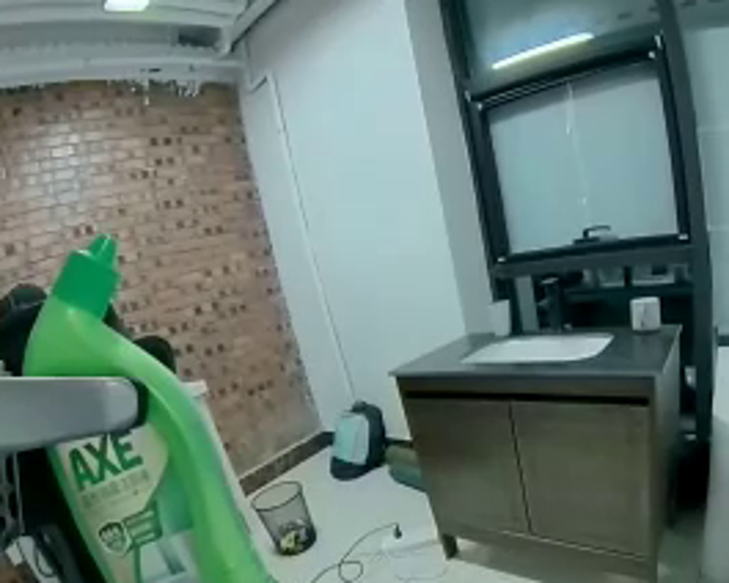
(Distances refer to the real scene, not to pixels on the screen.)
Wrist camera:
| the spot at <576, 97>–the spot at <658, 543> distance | 171 cm. |
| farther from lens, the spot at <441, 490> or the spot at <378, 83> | The spot at <378, 83>. |
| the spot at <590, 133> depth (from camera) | 158 cm. |
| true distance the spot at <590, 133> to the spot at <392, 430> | 181 cm. |
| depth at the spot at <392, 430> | 230 cm. |
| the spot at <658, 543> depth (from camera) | 75 cm. |
